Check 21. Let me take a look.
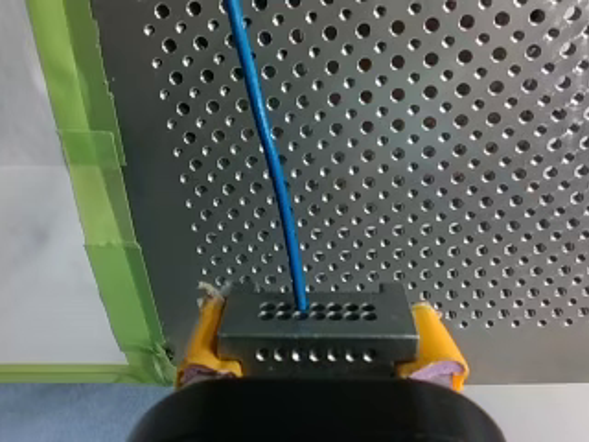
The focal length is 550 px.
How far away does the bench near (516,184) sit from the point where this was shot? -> Maybe 0.362 meters.
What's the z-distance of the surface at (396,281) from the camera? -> I'd estimate 0.410 meters.
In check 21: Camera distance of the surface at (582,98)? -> Looks like 0.332 meters.
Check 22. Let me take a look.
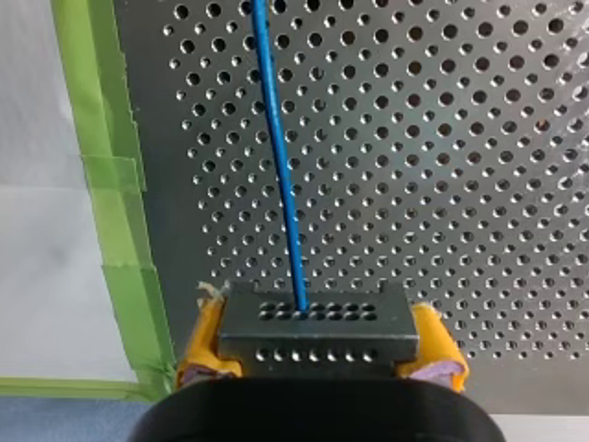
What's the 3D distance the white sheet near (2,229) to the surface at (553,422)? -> Straight line: 0.463 meters.
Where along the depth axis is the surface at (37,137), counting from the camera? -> Its depth is about 0.387 meters.
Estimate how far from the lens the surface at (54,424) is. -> Around 0.568 meters.
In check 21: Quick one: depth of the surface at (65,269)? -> Its depth is about 0.437 meters.
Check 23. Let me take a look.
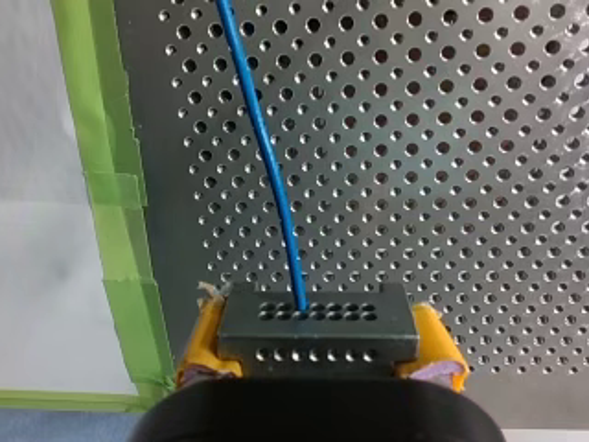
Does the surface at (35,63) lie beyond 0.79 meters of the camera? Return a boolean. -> False
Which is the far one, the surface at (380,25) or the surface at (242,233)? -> The surface at (242,233) is deeper.
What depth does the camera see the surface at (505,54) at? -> About 0.321 meters.
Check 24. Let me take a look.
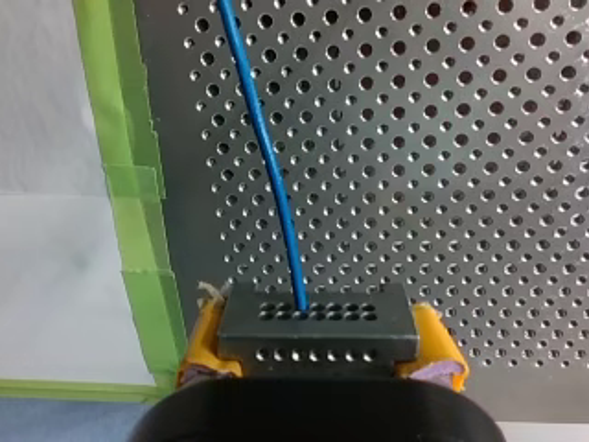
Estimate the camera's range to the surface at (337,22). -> 0.329 meters.
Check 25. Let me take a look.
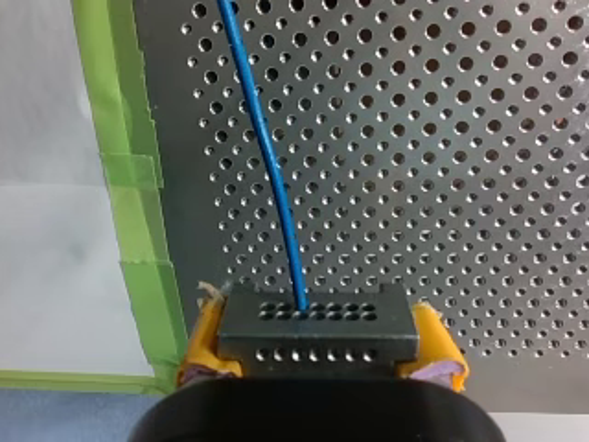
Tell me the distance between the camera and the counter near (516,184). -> Roughly 0.361 meters.
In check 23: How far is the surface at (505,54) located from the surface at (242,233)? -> Just about 0.208 meters.
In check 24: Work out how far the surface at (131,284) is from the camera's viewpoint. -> Depth: 0.444 meters.
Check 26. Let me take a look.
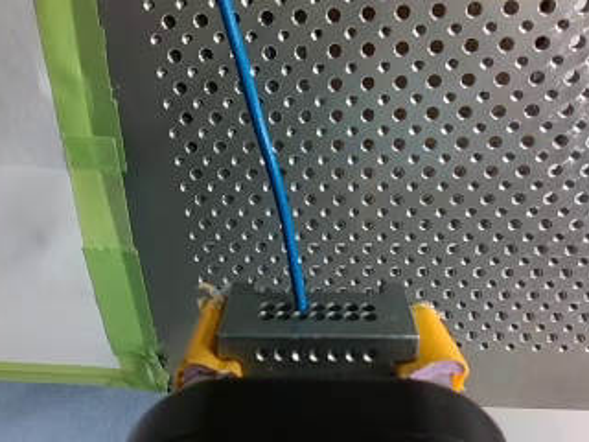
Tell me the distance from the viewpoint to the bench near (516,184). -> Roughly 0.353 meters from the viewpoint.
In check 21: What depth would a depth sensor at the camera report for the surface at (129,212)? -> Looks like 0.405 meters.
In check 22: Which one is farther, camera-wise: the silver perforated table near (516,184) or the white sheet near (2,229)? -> The white sheet is farther.
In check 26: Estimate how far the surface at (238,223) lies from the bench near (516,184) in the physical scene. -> roughly 0.189 meters
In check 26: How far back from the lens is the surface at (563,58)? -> That's 0.313 meters.
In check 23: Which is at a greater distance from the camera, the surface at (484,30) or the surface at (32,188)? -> My answer is the surface at (32,188).
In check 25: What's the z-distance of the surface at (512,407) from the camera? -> That's 0.448 meters.
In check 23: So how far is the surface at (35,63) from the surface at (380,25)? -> Approximately 0.217 meters.
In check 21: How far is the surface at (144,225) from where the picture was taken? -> Estimated at 0.410 meters.
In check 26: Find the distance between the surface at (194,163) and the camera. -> I'd say 0.378 meters.
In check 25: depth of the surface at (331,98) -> About 0.354 meters.
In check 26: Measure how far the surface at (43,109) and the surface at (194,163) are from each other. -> Approximately 0.103 meters.
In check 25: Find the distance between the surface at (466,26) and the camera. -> 0.321 meters from the camera.
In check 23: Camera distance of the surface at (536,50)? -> Estimated at 0.318 meters.
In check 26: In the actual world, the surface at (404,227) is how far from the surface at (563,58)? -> ~0.140 meters
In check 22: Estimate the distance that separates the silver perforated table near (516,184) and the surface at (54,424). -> Roughly 0.498 meters in a straight line.
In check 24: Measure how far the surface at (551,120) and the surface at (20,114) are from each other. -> Just about 0.347 meters.
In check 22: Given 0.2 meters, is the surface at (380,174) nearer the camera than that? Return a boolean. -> False
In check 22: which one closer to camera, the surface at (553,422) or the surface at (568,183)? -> Looks like the surface at (568,183).
